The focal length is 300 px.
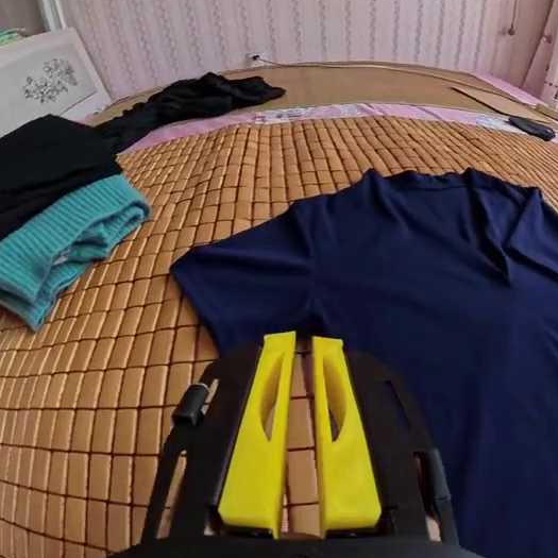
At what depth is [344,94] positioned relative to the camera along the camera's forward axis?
875mm

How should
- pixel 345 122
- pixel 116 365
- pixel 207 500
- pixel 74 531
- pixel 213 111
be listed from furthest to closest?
1. pixel 213 111
2. pixel 345 122
3. pixel 116 365
4. pixel 74 531
5. pixel 207 500

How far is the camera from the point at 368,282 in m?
0.30

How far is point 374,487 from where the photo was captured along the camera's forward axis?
0.06m

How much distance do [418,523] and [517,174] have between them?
66.0 cm

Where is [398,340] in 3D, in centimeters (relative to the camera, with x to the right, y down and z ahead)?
(10.6, 5.3, 24.7)

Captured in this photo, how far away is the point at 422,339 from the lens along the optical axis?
9.63 inches

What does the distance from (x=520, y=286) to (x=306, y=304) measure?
24.7cm

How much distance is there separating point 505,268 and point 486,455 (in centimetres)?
22.1

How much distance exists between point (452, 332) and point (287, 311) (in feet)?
0.52

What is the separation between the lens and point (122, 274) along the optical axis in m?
0.36

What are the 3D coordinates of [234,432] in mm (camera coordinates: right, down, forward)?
(-13, 41, 74)

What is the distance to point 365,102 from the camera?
2.585ft

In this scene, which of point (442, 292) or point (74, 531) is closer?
point (74, 531)

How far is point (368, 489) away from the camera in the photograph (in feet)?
0.18

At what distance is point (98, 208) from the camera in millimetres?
364

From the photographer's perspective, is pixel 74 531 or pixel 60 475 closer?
pixel 74 531

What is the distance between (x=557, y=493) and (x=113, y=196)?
1.947 ft

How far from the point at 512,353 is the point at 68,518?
433mm

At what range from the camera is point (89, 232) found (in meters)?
0.35

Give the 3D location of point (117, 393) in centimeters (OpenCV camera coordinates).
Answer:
(-15.4, 10.0, 24.5)

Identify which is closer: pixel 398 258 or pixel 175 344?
pixel 175 344

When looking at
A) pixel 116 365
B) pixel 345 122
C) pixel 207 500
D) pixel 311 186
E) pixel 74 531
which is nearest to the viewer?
pixel 207 500
